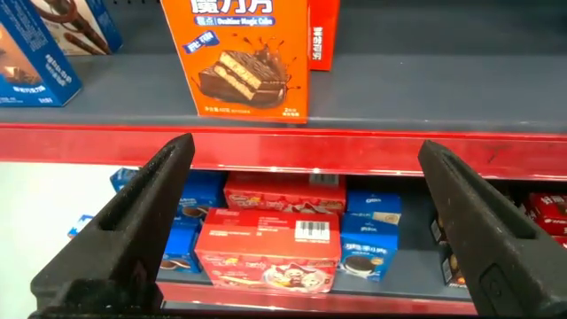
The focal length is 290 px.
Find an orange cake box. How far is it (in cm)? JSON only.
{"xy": [243, 38], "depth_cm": 21.2}
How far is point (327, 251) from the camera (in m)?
0.465
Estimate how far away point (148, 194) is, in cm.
9.1
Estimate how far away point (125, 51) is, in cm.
37.5
